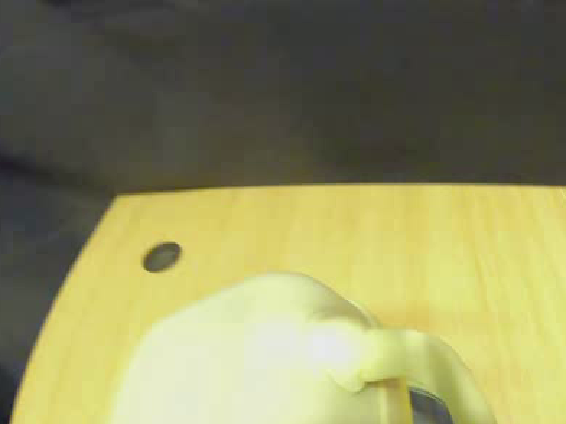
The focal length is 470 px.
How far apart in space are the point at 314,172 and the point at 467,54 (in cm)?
27.1

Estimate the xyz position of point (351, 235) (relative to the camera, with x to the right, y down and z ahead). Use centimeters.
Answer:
(9.0, 3.5, 60.0)

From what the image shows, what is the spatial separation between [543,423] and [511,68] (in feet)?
1.395

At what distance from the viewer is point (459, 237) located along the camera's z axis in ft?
1.824

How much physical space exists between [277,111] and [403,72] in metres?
0.162

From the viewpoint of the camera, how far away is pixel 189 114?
0.603 m

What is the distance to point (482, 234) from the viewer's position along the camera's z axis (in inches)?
21.77

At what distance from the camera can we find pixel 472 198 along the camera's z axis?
619mm

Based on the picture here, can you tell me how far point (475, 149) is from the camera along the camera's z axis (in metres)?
0.541

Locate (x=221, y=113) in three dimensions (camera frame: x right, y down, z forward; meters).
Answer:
(-0.088, -0.142, 0.592)

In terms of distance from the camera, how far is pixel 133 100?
60.2 centimetres

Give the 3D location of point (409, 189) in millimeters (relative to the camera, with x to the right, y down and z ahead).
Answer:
(184, -38, 661)

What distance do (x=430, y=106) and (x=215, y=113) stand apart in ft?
0.892

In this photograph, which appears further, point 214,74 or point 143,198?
point 143,198

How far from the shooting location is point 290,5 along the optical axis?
48.0 centimetres

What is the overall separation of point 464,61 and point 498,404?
411 mm

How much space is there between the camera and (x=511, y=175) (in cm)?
55.8

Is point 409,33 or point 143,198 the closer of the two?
point 409,33

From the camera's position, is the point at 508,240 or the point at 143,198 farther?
the point at 143,198

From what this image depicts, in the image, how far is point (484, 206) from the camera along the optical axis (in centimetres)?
59.8

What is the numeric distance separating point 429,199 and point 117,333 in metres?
0.471
